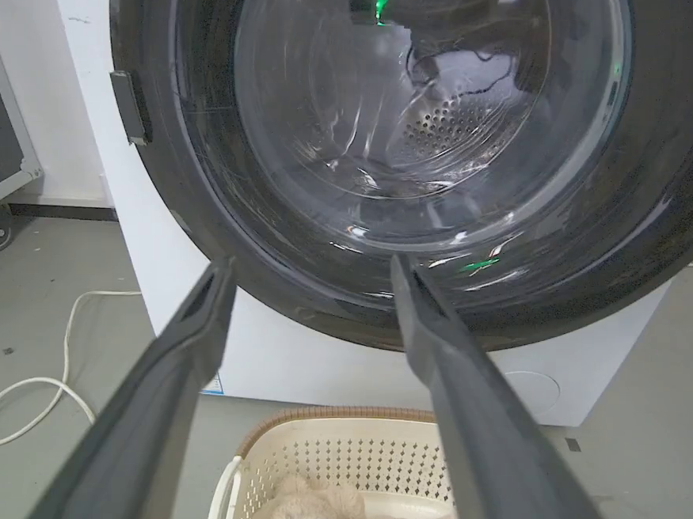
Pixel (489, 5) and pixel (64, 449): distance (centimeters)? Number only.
75.0

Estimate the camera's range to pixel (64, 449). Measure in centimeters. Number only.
53.5

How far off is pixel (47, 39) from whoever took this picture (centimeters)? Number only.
81.2

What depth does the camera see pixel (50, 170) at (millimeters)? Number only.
1006

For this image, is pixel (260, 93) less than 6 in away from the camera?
No

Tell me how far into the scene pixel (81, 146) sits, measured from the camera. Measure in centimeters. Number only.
96.1

